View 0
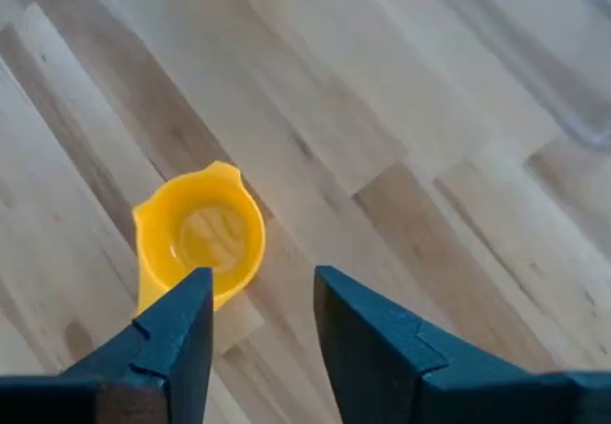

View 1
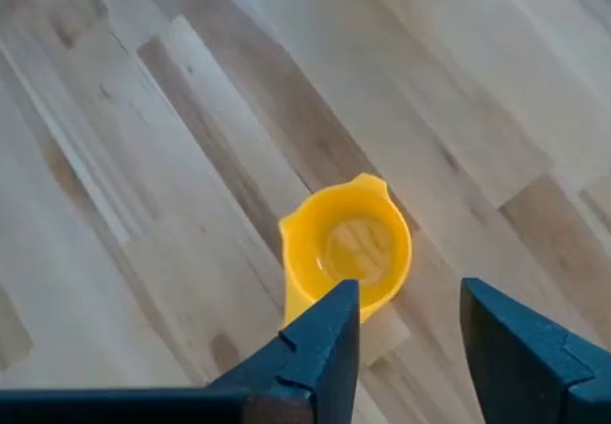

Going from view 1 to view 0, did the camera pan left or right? right
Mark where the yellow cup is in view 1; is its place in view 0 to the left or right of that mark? left
